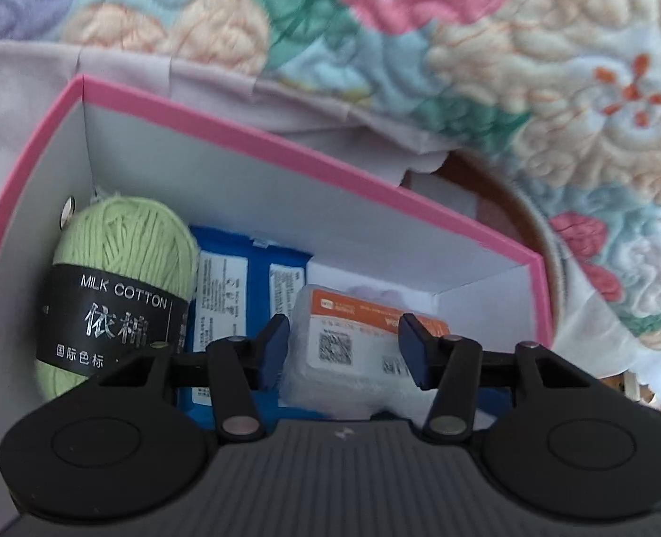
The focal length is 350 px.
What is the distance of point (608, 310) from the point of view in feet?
0.74

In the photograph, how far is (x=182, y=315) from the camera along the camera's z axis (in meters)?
0.15

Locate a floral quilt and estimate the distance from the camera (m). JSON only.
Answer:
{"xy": [527, 67], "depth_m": 0.112}

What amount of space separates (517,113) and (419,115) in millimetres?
52

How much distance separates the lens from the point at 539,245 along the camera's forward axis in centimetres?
21.7

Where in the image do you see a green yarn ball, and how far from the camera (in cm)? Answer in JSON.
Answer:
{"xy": [116, 270], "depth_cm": 12.1}

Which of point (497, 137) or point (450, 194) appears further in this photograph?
point (450, 194)

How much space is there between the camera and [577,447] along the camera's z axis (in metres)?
0.05

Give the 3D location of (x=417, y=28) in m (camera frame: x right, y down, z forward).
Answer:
(0.036, -0.100, 0.119)

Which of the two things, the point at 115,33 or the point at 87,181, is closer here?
the point at 115,33

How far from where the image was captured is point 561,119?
0.13m

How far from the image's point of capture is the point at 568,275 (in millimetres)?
224

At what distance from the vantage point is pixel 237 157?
0.472ft

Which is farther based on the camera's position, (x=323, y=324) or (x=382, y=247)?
(x=382, y=247)

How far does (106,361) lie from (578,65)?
0.717 ft

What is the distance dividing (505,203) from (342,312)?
14.6 centimetres

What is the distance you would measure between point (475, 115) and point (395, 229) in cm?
7.6

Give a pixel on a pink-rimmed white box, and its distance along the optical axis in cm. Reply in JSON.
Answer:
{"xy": [291, 148], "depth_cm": 13.8}

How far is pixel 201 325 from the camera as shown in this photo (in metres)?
0.18

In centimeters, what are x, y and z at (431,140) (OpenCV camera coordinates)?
(5.9, -7.5, 19.3)

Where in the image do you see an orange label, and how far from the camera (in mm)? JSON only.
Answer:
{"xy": [353, 341], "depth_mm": 146}
